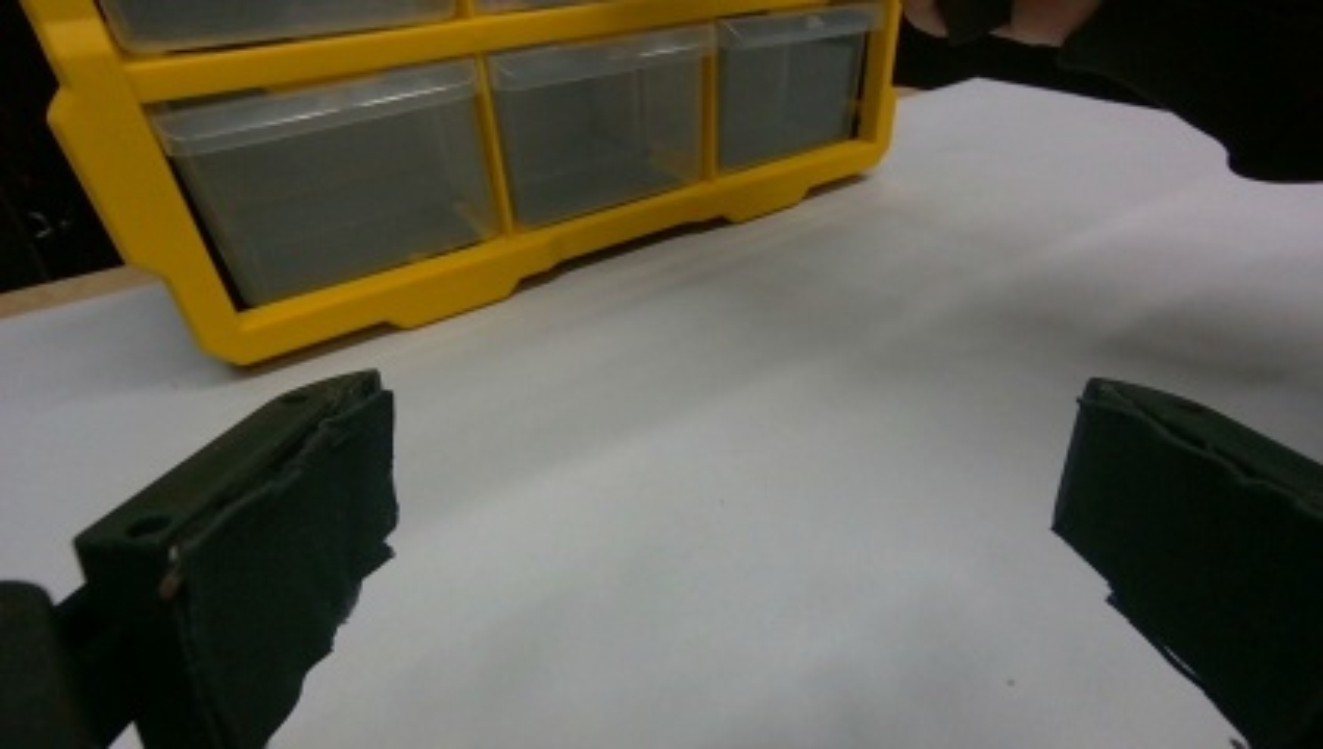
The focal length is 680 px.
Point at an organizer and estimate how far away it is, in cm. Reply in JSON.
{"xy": [341, 179], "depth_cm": 27.4}
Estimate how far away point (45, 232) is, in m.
1.064
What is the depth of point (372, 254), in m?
0.296
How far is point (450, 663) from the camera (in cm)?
17.3
